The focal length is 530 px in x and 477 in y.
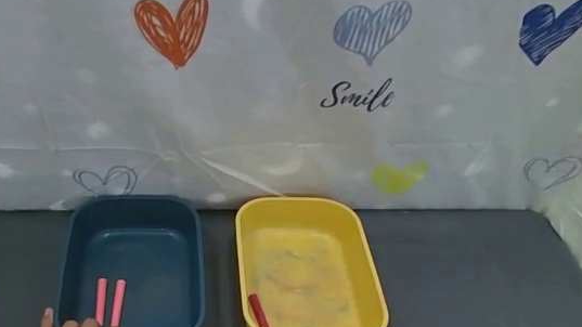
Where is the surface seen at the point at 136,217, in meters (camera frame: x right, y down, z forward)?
(-0.210, 0.081, 0.708)

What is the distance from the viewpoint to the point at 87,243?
0.659m

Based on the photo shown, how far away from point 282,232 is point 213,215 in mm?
101

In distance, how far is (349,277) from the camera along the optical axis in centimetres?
70.4

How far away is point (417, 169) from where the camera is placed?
0.760 metres

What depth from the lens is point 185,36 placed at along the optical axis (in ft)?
1.787

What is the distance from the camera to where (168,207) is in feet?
2.401

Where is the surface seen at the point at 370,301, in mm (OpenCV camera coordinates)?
(101, 194, 677)

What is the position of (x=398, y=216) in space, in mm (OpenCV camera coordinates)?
(160, 90, 830)

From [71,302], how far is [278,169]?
320 mm

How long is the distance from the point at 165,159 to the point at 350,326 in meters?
0.320

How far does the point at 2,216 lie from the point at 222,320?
38.2 cm

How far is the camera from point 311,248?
741mm

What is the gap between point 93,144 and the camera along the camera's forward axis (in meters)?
0.612

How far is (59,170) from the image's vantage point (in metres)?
0.635

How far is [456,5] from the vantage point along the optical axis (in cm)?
59.7
